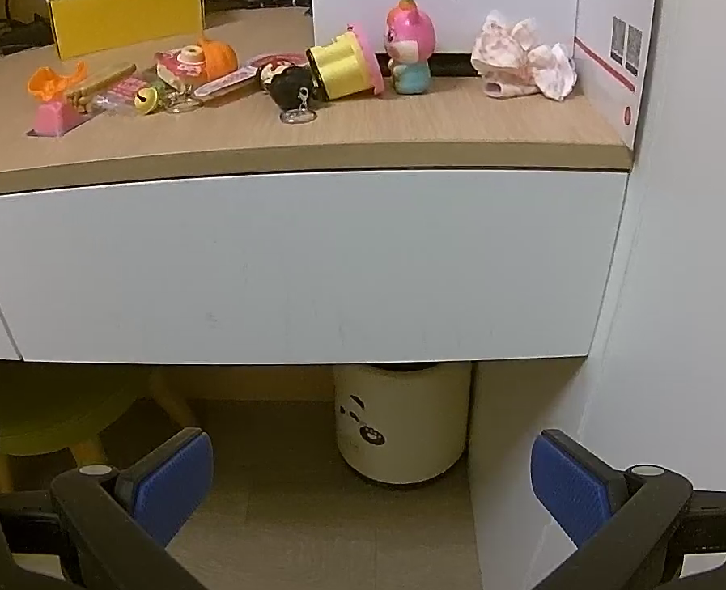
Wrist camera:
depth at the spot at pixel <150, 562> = 6.3 centimetres
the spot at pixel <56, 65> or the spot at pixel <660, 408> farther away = the spot at pixel <56, 65>
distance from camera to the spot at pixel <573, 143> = 33.9 centimetres
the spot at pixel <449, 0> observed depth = 40.5 centimetres
